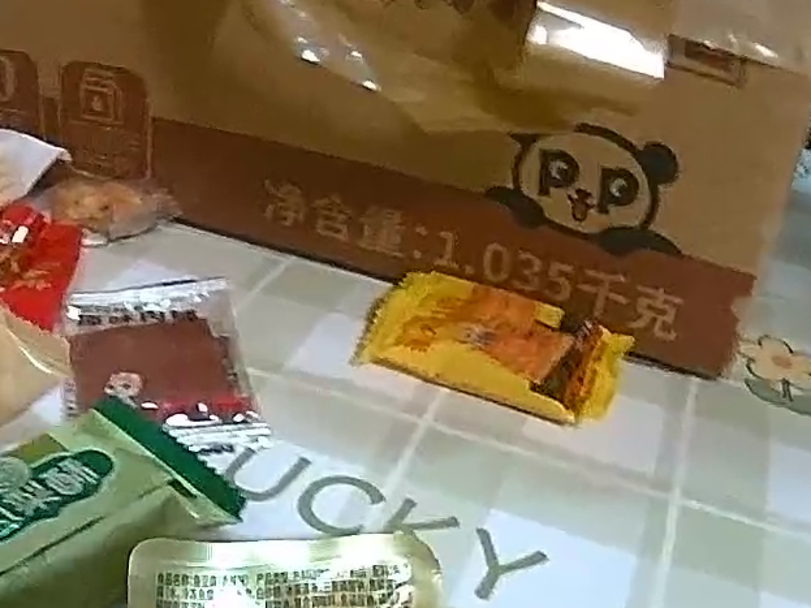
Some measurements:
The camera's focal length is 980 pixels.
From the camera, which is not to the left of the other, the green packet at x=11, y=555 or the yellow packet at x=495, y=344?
the yellow packet
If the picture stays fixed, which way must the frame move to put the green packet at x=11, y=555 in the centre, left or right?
left
